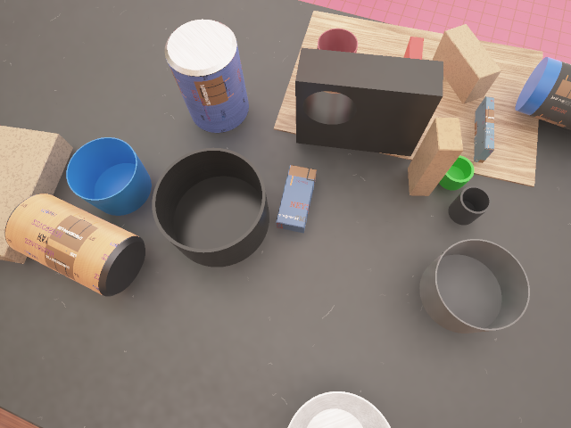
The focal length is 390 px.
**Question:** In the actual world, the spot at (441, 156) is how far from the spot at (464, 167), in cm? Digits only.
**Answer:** 10

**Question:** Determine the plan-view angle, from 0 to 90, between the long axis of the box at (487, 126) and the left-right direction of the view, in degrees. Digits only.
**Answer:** 79

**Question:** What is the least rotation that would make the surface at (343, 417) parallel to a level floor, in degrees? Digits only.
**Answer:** 0

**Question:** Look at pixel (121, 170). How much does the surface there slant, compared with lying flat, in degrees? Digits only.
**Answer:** 0

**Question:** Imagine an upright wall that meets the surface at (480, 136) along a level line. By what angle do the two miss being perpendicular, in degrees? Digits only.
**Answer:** 90

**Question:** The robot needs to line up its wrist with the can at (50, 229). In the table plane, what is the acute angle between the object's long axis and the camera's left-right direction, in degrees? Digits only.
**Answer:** 25

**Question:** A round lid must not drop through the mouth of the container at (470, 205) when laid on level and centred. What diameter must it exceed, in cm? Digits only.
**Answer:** 3

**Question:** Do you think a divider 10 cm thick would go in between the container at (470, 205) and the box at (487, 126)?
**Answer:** No

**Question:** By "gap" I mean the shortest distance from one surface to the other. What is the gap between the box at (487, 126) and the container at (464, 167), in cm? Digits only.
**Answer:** 2

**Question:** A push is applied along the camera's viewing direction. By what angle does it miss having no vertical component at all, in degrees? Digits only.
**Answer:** 69

